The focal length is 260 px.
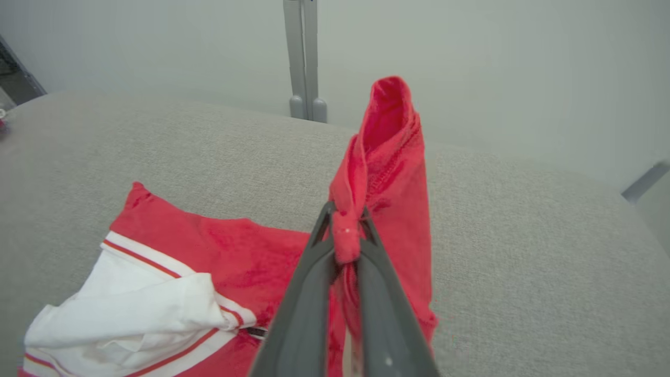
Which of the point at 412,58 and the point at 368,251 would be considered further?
the point at 412,58

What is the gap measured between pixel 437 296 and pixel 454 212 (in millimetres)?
107

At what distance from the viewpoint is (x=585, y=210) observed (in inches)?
12.74

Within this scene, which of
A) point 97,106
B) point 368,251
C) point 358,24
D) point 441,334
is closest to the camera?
point 368,251

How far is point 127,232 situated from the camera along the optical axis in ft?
0.736

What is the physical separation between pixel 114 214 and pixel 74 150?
0.536 feet

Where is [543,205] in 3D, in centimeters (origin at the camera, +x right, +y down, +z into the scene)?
(26.4, 2.2, 32.1)

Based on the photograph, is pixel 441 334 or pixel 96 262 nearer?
pixel 441 334

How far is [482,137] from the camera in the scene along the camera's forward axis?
700 mm

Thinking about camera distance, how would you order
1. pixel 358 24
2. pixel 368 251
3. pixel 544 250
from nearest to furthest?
pixel 368 251
pixel 544 250
pixel 358 24

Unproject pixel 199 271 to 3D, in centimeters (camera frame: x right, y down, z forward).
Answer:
(-11.3, 7.0, 21.5)

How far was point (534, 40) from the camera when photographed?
517mm

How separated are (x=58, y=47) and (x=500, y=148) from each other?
1387mm

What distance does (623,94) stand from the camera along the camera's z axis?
0.542m

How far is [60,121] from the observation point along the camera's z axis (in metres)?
0.395

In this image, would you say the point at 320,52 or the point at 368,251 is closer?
the point at 368,251

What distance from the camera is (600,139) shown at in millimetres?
626

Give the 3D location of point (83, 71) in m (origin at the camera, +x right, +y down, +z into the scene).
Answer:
(-0.840, -0.389, 0.826)

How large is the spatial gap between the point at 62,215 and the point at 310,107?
59.8cm

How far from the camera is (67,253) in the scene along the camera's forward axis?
0.800ft

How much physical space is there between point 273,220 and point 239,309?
0.104 meters

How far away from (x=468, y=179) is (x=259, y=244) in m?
0.276

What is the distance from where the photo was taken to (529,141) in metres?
0.676
